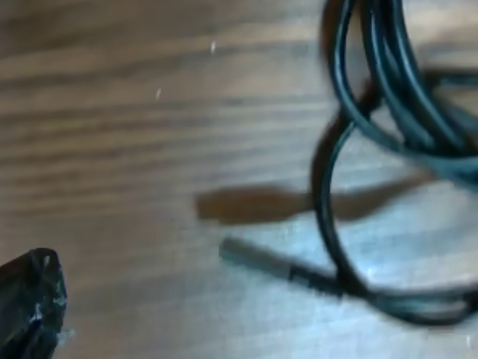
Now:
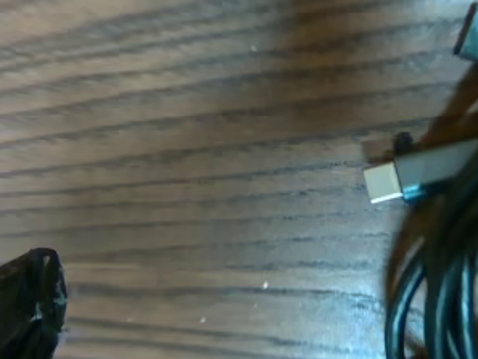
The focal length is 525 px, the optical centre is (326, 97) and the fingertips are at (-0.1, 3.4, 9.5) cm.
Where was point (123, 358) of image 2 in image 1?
[89, 144]
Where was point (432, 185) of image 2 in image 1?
out of view
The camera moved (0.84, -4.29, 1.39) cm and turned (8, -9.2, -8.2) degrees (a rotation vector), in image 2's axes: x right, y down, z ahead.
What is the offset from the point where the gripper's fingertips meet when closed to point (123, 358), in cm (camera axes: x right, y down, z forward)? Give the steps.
Same point in image 1: (89, 144)
Lens distortion: small
Without the rotation = (89, 144) rotated by (-8, 9.2, 8.2) degrees = (172, 187)
Shift in y = 187 - 358 = -171 px
Pixels from centre = 187 - 97 = 90 px
Depth = (focal length · move down - pixels from centre · move ahead) / shift = (525 · (-4.29) - 90 · 1.39) / (-171) = (-2252.25 - 125.1) / (-171) = -2377.35 / (-171) = 13.9 cm
Right of the camera ≈ -5.5 cm
Down from the camera ≈ 7.0 cm
From the fingertips = (right, down, depth) - fingertips = (-5.5, 7.0, 13.9) - (-0.1, 3.4, 9.5) = (-5.4, 3.6, 4.4) cm
If I closed now, would that point be between the fingertips? no
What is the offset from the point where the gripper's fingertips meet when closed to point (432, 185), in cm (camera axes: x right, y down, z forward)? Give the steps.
Same point in image 1: out of view, so can't triangulate
Estimated depth ≈ 11.3 cm
Right of the camera = (x - centre x) · depth / focal length = (432 - 326) · 11.3 / 525 = 2.3 cm
Down from the camera = (y - centre y) · depth / focal length = (185 - 97) · 11.3 / 525 = 1.9 cm
From the fingertips = (right, down, depth) - fingertips = (2.3, 1.9, 11.3) - (-0.1, 3.4, 9.5) = (2.4, -1.5, 1.8) cm
If I closed now, would that point be between the fingertips? no
